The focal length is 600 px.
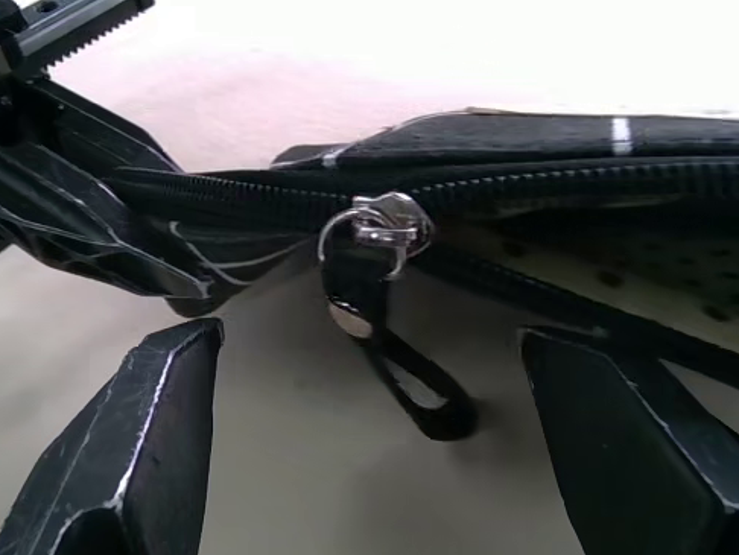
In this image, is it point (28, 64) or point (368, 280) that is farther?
point (28, 64)

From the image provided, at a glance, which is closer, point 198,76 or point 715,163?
point 715,163

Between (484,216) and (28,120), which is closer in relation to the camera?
(484,216)

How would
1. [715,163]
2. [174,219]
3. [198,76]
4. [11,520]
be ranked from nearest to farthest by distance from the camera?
1. [11,520]
2. [715,163]
3. [174,219]
4. [198,76]

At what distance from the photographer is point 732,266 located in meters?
0.087

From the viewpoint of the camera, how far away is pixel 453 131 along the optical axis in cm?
9.6

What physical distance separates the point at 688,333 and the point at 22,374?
167 mm

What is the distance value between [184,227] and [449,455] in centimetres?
6.8

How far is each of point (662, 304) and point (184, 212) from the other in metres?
0.080

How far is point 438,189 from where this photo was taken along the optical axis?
0.085m

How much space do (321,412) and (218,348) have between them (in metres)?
0.035

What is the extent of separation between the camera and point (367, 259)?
9.1 centimetres

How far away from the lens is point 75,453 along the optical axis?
61 millimetres

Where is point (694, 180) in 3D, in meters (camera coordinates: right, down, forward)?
(0.041, -0.012, 0.078)

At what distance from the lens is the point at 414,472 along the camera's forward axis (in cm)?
11.9

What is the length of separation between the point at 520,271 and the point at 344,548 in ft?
0.198

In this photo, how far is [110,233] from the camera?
11.0 centimetres

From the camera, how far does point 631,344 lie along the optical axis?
0.089 meters

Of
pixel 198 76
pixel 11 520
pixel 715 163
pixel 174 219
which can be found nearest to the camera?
pixel 11 520

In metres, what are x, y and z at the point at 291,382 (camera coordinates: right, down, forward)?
(-0.017, 0.023, 0.130)

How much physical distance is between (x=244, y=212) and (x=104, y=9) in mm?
89

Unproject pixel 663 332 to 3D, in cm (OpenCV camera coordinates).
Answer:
(4.1, 0.8, 8.7)

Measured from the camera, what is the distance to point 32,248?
4.70 inches
